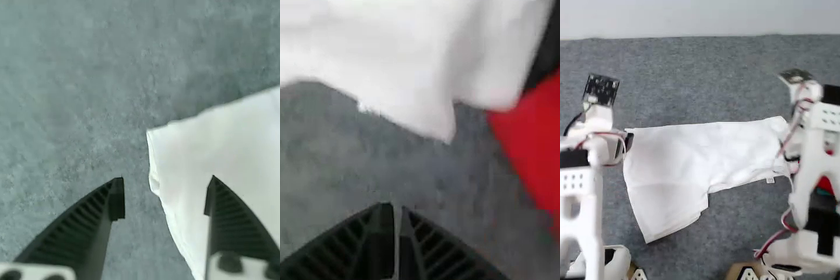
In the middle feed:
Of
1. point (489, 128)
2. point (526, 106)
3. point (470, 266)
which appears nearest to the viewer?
point (470, 266)

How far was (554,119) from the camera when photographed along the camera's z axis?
172mm

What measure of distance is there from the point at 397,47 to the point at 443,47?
0.058 ft

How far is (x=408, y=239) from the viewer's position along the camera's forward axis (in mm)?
121

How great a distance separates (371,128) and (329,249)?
107 mm

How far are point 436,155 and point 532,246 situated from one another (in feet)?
0.223

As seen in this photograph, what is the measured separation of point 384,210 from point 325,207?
11.1 centimetres

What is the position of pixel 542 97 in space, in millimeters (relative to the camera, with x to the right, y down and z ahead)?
(43, -15, 171)

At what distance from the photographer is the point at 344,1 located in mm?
191

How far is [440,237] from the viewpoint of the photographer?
0.119 m

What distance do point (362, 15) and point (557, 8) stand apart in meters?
0.076

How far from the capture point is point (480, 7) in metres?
0.183

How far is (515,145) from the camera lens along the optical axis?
18.6cm

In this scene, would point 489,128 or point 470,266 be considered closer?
point 470,266

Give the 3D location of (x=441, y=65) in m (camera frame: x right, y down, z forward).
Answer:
(0.008, -0.028, 0.184)

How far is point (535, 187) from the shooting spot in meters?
0.188

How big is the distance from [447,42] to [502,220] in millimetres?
95

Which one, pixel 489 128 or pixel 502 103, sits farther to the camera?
pixel 489 128

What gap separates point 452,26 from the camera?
0.184 m

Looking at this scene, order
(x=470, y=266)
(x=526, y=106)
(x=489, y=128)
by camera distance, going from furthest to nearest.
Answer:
(x=489, y=128) → (x=526, y=106) → (x=470, y=266)

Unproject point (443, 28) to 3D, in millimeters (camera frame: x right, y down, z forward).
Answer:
(9, -42, 184)

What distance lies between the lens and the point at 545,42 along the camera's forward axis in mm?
196

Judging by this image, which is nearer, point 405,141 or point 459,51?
point 459,51
